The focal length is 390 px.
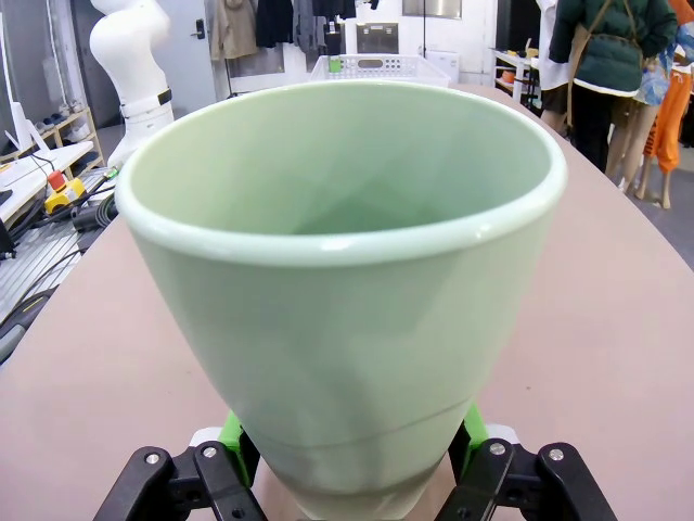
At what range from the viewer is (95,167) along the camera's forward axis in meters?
2.843

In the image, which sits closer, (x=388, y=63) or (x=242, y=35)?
(x=388, y=63)

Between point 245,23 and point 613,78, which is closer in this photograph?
point 613,78

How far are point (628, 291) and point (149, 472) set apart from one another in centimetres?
32.9

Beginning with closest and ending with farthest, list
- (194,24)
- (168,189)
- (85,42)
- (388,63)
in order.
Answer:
(168,189) < (388,63) < (194,24) < (85,42)

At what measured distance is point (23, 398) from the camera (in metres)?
0.200

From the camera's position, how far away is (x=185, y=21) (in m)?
3.062

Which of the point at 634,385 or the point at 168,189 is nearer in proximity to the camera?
the point at 168,189

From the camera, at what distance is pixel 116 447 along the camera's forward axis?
18.1 centimetres

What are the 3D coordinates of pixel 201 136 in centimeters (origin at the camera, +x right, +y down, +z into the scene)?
(-3.6, -3.5, 8.9)

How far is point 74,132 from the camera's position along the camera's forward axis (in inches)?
101.22

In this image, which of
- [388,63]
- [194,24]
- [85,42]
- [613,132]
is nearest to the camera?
[388,63]

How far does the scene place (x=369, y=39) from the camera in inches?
133.56

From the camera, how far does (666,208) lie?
2.082m

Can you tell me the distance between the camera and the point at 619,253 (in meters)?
0.297

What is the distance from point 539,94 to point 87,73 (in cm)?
507.3

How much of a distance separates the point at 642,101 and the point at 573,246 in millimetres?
1930

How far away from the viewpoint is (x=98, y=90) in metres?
4.053

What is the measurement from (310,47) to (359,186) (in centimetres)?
387.4

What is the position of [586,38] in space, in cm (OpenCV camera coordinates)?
(103.7, -102.9, 126.2)

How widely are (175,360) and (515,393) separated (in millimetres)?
207

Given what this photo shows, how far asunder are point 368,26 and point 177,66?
1953mm

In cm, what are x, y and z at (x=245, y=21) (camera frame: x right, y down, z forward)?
(-99.1, -248.1, 320.1)
